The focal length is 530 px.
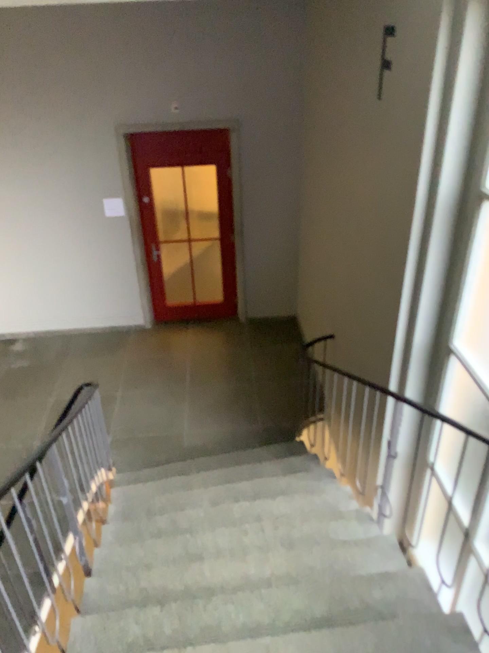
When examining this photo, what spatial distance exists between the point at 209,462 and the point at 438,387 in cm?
204

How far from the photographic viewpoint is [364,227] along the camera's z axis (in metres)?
3.72

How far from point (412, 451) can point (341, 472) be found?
2.52ft

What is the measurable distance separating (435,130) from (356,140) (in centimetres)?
124

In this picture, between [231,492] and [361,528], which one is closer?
[361,528]

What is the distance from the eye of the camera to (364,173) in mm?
3639

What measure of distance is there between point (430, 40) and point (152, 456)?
3.63 meters

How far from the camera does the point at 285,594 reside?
2.42 meters

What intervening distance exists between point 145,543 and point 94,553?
28 centimetres

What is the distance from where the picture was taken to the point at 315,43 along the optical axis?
487 cm

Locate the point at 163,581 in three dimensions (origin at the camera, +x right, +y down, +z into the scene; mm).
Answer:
(-392, 1277, 2598)

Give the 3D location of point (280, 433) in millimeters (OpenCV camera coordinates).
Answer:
(336, 1043, 4871)

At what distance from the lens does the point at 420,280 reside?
2.99m

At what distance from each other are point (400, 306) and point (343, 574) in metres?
1.45

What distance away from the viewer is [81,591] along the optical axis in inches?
102

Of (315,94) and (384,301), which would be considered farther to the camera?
(315,94)

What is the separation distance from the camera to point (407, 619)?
2.16 metres

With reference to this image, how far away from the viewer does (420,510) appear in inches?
131

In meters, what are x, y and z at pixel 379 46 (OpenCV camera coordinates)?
(0.81, -1.63, 3.18)

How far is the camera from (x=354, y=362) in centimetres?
414

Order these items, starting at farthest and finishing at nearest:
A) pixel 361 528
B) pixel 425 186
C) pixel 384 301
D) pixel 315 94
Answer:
pixel 315 94, pixel 384 301, pixel 361 528, pixel 425 186

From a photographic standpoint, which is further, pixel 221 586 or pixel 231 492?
pixel 231 492

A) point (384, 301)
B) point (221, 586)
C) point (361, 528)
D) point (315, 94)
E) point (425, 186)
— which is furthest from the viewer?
point (315, 94)
